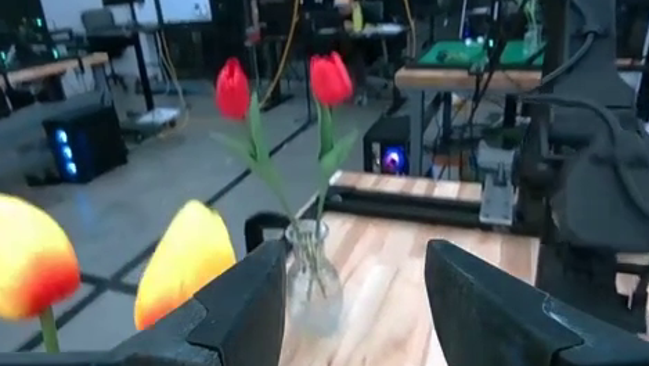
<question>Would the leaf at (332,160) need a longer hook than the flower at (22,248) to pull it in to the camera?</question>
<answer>yes</answer>
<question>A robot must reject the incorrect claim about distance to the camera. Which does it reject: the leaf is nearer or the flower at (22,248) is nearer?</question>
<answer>the leaf is nearer</answer>
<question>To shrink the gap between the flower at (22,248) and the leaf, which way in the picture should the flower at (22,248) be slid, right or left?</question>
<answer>right</answer>
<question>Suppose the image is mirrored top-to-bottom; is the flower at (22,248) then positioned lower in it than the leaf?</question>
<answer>no</answer>
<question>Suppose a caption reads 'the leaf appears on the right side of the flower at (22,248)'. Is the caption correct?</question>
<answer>yes</answer>
